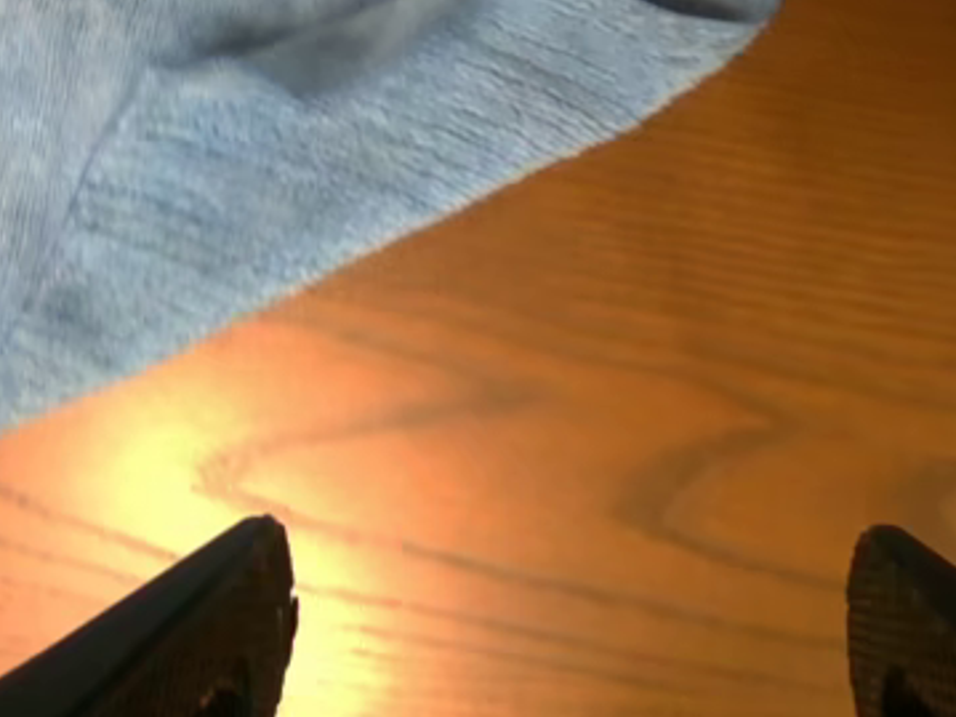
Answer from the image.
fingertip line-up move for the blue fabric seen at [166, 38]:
Left by 12.7 cm, up by 2.7 cm.
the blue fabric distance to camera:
27.0 cm.
